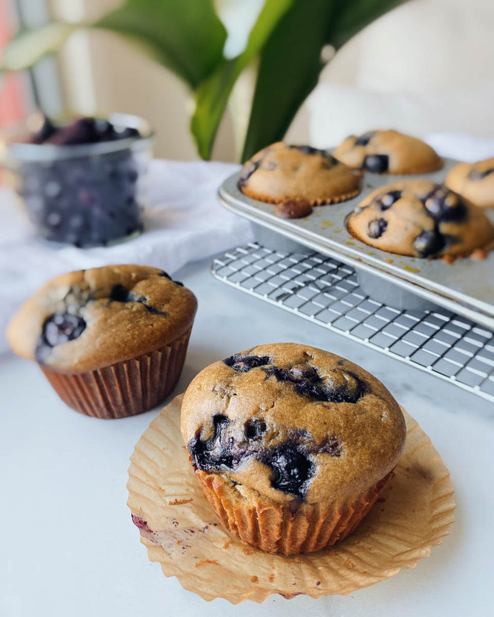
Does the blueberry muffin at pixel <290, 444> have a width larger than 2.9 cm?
yes
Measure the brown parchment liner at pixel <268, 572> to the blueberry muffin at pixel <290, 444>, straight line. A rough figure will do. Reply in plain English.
The segment joining the brown parchment liner at pixel <268, 572> and the blueberry muffin at pixel <290, 444> has a length of 4 cm.
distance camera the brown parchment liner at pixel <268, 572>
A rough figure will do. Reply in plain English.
In this image, the depth of the brown parchment liner at pixel <268, 572> is roughly 28 cm.
